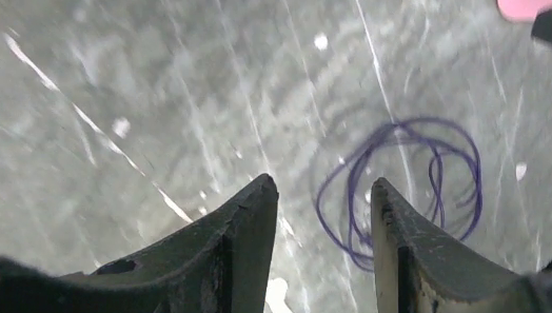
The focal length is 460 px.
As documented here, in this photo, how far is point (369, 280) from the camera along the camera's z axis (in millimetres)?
282

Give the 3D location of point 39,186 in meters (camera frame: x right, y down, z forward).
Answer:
(-0.114, 0.014, 0.241)

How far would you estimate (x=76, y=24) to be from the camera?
0.23 m

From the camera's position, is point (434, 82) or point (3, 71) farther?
point (434, 82)

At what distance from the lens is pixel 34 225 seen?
0.24 meters

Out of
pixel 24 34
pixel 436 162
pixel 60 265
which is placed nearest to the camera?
pixel 24 34

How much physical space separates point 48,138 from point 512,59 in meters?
0.27

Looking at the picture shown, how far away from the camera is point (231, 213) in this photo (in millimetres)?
108

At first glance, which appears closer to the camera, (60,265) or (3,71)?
(3,71)

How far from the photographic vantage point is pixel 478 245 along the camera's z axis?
291 millimetres

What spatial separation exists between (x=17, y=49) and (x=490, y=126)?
262 mm

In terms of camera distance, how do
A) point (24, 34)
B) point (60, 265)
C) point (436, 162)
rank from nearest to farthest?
point (24, 34) → point (60, 265) → point (436, 162)

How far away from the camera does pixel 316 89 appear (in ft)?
0.83

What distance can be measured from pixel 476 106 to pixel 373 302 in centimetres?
13.9

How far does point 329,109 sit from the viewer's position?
25.5cm

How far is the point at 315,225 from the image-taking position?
26.9cm

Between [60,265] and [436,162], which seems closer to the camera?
[60,265]

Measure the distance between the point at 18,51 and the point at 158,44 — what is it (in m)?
0.06

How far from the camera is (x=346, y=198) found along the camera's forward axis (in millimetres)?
268

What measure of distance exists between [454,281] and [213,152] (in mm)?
196

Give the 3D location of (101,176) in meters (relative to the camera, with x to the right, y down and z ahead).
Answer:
(-0.087, 0.010, 0.245)

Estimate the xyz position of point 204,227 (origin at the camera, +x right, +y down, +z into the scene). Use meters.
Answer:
(-0.015, 0.015, 0.101)
